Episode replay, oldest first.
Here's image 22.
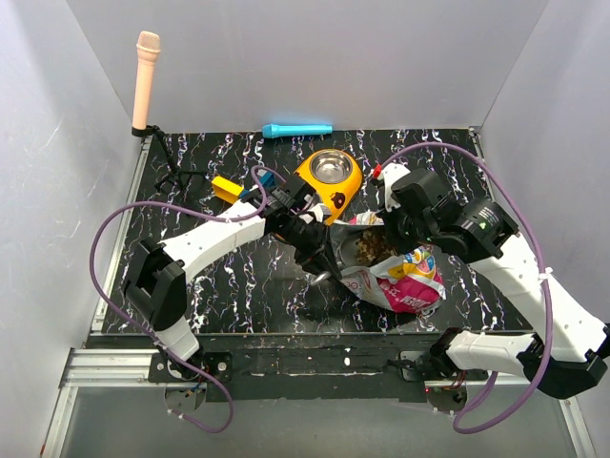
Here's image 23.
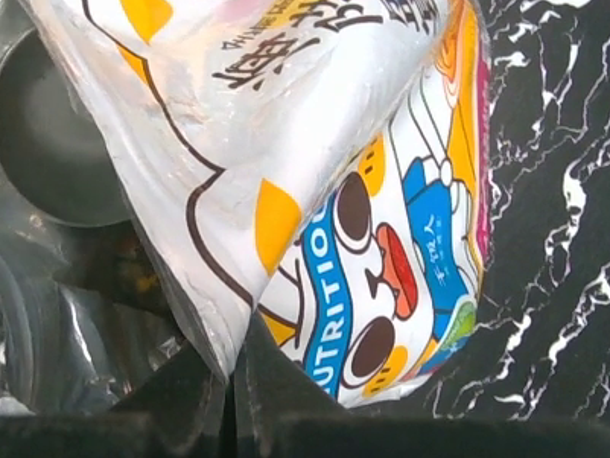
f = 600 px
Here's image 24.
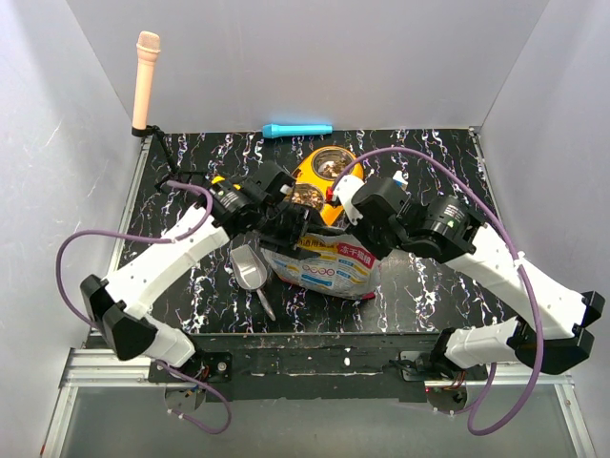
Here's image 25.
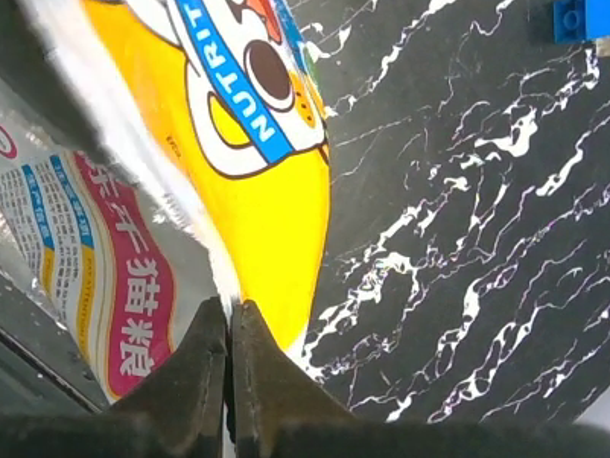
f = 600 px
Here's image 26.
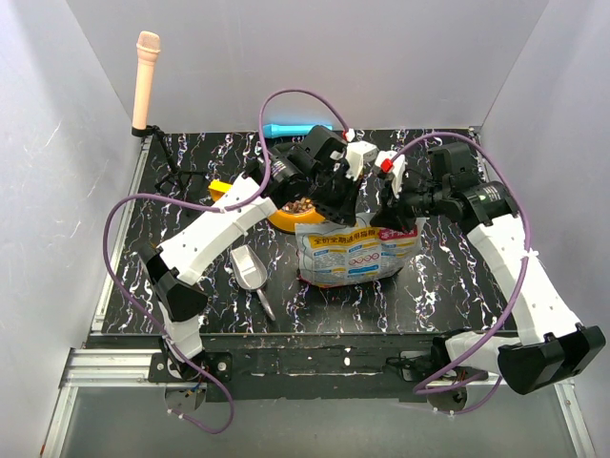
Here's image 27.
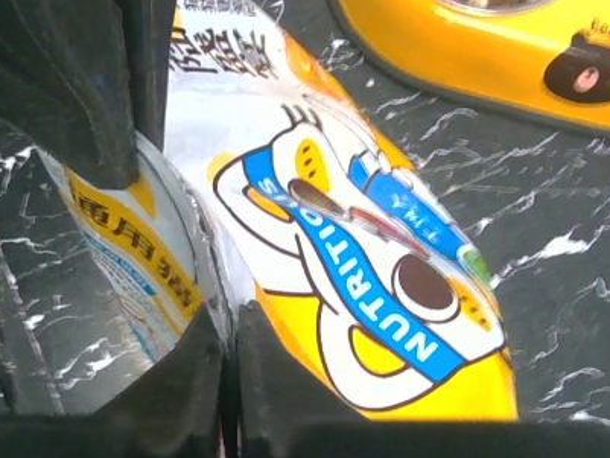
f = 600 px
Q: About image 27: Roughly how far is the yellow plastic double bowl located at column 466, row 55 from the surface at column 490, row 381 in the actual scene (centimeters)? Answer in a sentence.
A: I'd say 26.1cm.
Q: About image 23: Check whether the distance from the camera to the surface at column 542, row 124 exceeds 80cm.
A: no
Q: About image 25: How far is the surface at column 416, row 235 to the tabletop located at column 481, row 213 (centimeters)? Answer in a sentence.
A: I'd say 5.9cm.
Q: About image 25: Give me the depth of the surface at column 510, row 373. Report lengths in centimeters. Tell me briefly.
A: Estimated at 54.4cm.
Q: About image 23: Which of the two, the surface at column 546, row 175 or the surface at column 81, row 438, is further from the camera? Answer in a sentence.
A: It's the surface at column 546, row 175.
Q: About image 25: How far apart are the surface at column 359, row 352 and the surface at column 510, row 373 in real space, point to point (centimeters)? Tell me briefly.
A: roughly 15.1cm
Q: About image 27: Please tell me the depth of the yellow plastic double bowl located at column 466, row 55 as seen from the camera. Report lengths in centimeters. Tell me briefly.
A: About 40.0cm from the camera.
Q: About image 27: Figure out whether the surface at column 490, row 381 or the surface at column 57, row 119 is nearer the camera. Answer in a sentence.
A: The nearer one is the surface at column 57, row 119.
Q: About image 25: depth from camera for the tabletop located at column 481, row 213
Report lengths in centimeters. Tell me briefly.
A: Roughly 49.7cm from the viewpoint.
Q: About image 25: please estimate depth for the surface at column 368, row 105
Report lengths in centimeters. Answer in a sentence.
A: The camera is 44.3cm from the surface at column 368, row 105.
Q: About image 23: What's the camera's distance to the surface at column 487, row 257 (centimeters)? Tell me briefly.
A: Somewhere near 44.1cm.
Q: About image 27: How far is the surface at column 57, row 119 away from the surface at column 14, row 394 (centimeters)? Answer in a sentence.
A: I get 35.5cm.
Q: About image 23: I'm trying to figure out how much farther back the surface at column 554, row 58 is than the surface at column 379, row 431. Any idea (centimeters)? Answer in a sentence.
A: I'd say 38.8cm.
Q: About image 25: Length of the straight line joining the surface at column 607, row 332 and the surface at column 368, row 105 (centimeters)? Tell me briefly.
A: Around 32.1cm, point to point.
